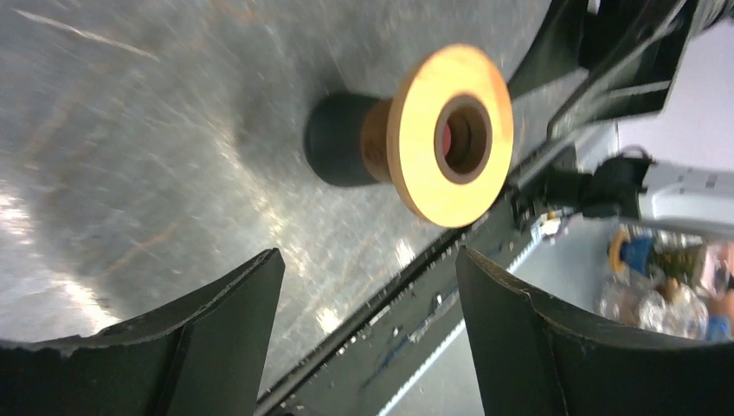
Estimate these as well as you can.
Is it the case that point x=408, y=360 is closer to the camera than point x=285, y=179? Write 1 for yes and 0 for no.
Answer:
0
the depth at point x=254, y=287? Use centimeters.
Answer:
about 11.2 centimeters
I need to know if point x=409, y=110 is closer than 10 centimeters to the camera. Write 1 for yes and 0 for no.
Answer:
0
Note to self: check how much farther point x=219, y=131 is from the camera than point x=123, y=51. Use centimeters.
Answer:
about 4.6 centimeters
